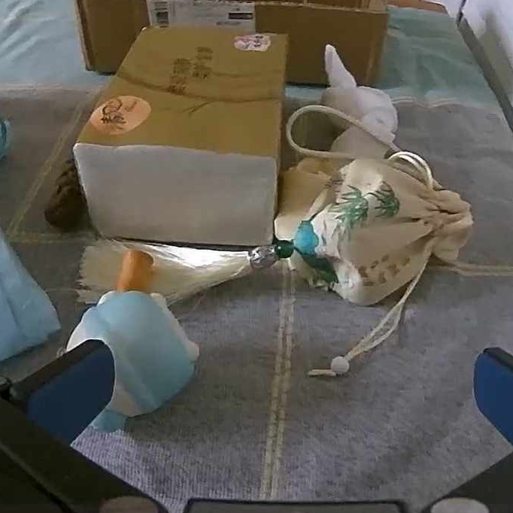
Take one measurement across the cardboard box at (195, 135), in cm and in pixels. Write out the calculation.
Real size ≈ 9.4 cm
Opposite edges: (82, 128), (281, 141)
Size in the image = sqrt((281 - 82)^2 + (141 - 128)^2) = 199 px
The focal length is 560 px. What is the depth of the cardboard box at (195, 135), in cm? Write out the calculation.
Depth = focal length * real size / size in the image = 560 * 9.4 / 199 = 26.5 cm
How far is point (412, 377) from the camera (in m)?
0.23
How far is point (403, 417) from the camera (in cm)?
21.8
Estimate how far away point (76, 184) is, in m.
0.26
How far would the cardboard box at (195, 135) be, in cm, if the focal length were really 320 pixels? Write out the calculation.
Depth = focal length * real size / size in the image = 320 * 9.4 / 199 = 15.1 cm
